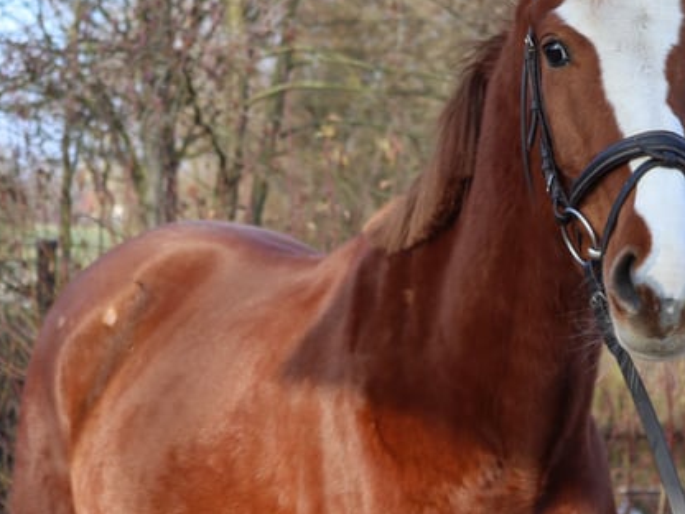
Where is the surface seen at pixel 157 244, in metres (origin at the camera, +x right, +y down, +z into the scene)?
(-0.58, -0.04, 3.79)

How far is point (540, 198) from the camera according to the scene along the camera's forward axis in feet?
7.04

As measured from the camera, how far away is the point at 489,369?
226 cm

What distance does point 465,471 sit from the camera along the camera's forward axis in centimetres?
224

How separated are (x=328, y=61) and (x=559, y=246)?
16.2 ft

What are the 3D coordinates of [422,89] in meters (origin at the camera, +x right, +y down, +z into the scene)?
(0.48, -1.00, 7.13)

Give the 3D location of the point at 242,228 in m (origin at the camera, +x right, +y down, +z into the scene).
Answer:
(-0.32, -0.09, 3.90)

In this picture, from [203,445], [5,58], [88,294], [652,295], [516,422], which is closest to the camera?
[652,295]

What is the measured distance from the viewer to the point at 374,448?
2338 millimetres

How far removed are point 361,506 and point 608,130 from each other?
0.88 metres

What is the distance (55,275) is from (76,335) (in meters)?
2.42

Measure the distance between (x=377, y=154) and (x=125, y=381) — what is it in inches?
142

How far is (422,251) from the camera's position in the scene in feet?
7.96

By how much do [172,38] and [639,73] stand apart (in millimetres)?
4923

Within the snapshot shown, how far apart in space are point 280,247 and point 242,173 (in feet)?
10.3

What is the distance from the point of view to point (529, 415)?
2236 mm

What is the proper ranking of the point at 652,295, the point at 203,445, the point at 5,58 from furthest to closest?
1. the point at 5,58
2. the point at 203,445
3. the point at 652,295

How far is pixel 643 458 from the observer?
6.67 m

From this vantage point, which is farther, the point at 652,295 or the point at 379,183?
the point at 379,183

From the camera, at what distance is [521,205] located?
222 cm

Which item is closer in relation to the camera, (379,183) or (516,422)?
(516,422)

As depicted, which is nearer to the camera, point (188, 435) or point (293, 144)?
point (188, 435)

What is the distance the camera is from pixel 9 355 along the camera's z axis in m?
5.94
